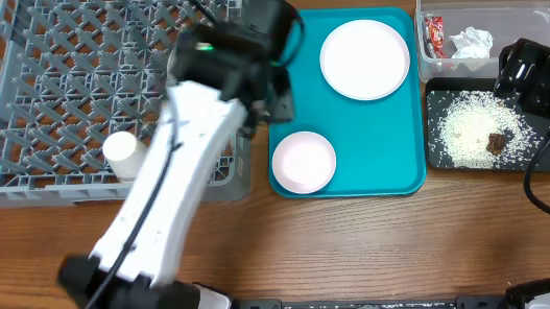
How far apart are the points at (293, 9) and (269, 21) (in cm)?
4.5
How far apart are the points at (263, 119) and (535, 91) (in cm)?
33.0
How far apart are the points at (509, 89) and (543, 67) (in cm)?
4.7
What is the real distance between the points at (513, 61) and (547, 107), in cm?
6.0
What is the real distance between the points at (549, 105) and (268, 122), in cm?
34.0
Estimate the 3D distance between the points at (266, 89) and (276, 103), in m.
0.127
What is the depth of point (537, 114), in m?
0.508
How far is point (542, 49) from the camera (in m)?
0.492
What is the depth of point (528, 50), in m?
0.500
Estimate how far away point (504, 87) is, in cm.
52.3
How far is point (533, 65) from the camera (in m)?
0.497
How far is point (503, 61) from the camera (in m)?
0.571
